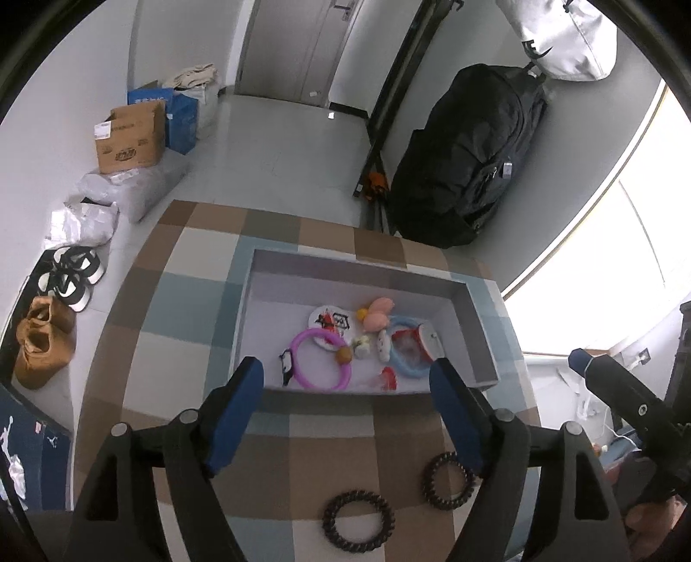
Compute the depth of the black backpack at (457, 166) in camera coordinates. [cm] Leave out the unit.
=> 40.6
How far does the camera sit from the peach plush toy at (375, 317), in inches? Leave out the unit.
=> 8.7
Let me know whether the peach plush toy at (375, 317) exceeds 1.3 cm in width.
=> Yes.
